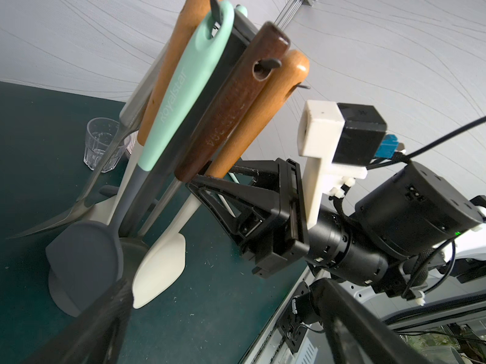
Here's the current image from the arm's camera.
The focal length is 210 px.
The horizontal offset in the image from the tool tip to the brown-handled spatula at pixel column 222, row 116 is 0.1 in to the left.
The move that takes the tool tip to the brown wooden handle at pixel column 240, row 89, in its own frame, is 0.3 in to the right, 3.0 in up and 2.3 in forward.
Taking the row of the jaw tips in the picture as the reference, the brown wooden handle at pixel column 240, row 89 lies above it.
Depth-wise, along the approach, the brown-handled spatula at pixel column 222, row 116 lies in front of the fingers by 2.4 in.
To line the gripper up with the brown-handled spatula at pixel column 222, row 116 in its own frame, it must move 2.4 in up.
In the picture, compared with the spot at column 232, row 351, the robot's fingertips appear higher.
